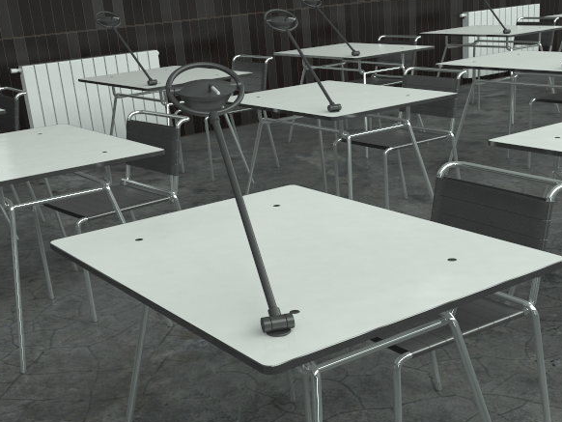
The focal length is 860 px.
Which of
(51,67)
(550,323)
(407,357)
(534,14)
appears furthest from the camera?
(534,14)

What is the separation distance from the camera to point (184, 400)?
101 inches

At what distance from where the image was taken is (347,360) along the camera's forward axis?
155 cm

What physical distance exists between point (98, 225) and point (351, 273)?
3068 mm

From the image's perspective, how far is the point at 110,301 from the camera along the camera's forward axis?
340cm

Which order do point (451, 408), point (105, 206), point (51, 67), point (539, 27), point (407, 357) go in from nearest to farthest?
point (407, 357), point (451, 408), point (105, 206), point (51, 67), point (539, 27)

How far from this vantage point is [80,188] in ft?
17.5

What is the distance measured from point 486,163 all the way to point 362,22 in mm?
2846

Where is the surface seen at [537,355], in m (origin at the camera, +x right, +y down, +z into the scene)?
(0.62, 0.35, 2.06)

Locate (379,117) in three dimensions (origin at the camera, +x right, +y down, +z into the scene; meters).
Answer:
(0.44, -0.42, 3.89)

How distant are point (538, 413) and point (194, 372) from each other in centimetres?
107

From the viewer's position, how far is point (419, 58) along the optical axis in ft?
26.8

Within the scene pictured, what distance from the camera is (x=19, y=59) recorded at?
5974 millimetres

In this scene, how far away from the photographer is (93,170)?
19.1ft

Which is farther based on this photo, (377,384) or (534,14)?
(534,14)

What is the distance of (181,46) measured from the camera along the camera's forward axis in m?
6.68

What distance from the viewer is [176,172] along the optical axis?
10.8ft

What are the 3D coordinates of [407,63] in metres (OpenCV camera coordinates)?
(0.90, -1.05, 6.15)

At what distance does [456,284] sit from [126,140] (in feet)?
6.19

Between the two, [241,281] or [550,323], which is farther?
[550,323]

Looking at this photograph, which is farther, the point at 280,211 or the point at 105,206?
the point at 105,206

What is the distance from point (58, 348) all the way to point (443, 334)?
1.60m

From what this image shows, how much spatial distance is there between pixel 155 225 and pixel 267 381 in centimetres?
83
